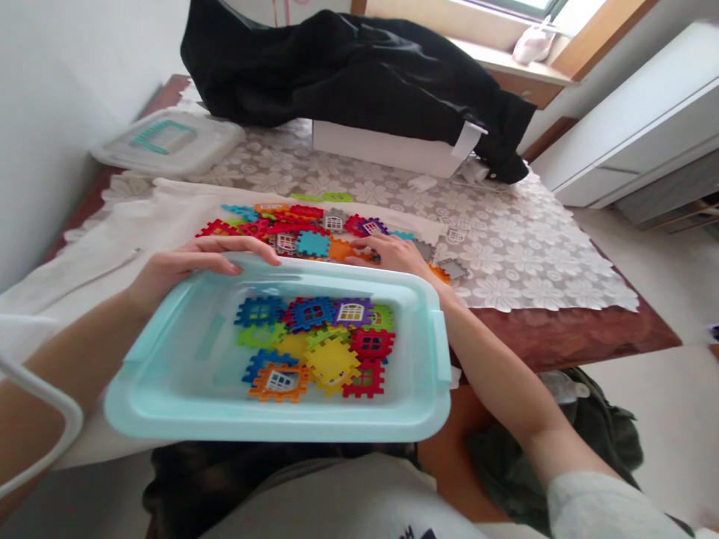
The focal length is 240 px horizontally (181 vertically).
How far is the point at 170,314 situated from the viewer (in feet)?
0.607

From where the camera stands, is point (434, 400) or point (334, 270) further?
point (334, 270)

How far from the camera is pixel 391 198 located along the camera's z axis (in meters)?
0.501

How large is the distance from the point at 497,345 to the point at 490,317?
116 mm

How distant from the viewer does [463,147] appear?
0.455 m

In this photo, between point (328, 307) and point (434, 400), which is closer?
point (434, 400)

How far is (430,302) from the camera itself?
243mm

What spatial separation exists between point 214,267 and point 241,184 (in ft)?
1.028

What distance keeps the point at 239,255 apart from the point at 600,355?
0.591 m

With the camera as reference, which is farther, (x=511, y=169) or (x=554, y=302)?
(x=511, y=169)

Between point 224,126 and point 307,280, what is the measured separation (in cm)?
54.3

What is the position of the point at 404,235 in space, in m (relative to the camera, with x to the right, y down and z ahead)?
(0.085, -0.085, 0.449)

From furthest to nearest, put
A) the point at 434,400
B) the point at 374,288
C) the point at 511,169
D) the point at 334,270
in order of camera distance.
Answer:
1. the point at 511,169
2. the point at 374,288
3. the point at 334,270
4. the point at 434,400

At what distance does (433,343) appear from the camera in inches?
8.51

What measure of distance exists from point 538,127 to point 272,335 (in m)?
2.666

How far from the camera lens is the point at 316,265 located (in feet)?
0.796

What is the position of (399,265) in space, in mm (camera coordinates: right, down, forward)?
(54, -7, 319)

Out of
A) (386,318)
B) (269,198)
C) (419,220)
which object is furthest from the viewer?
(419,220)

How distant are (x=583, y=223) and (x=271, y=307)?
3.085 meters

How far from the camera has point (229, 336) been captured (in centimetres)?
29.1

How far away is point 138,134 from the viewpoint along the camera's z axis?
1.399 feet

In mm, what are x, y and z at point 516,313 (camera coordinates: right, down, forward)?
(272, 100, 406)

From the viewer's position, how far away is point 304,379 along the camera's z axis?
25.6cm
